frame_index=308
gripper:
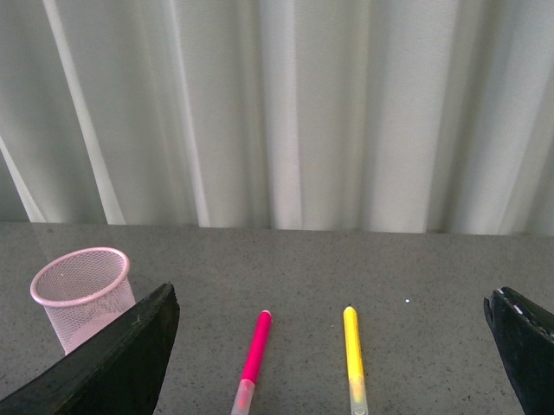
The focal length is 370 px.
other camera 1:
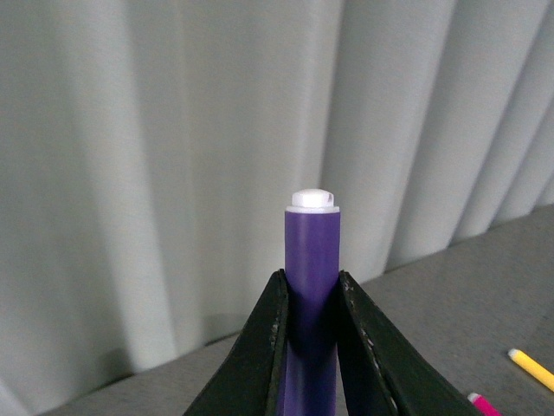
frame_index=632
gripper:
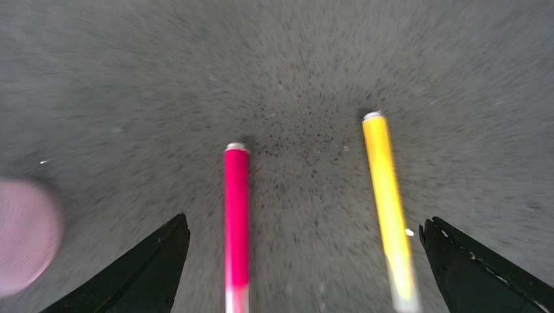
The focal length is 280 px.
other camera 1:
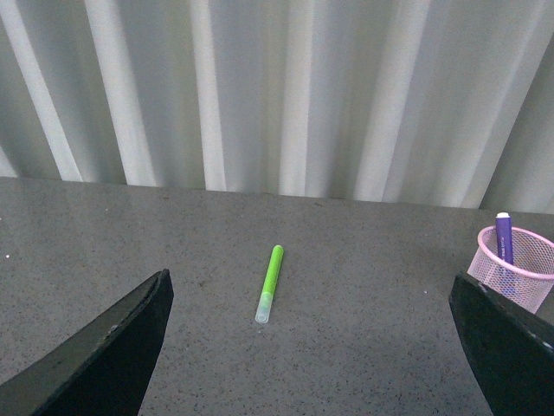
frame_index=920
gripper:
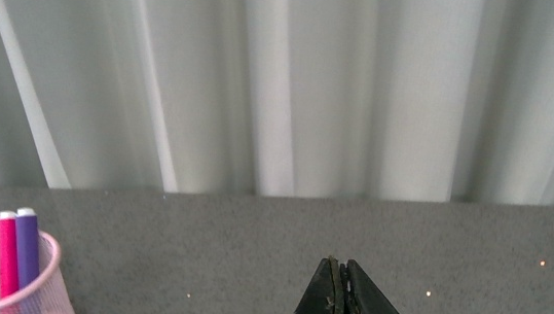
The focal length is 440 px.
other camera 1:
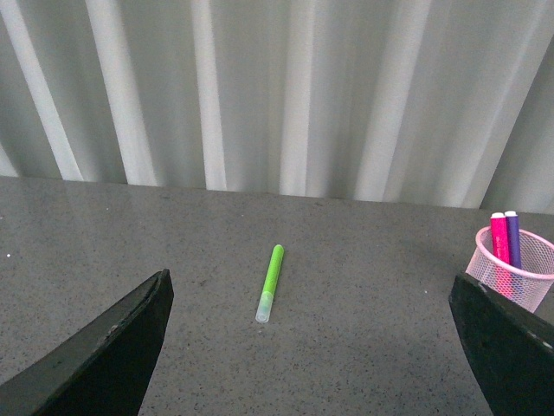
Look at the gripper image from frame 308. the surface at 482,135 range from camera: 545 mm
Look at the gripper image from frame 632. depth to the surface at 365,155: 201 mm
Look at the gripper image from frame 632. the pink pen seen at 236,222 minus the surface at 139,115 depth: -36 mm
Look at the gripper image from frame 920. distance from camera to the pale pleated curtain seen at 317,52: 503 mm
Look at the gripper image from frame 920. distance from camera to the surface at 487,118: 563 mm
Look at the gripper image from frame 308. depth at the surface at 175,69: 508 mm
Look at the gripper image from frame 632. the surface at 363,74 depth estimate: 215 mm
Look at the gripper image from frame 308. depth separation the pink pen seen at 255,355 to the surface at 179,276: 148 mm
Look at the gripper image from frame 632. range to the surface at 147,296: 73 mm
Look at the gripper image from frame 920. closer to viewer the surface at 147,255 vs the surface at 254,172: The surface at 147,255
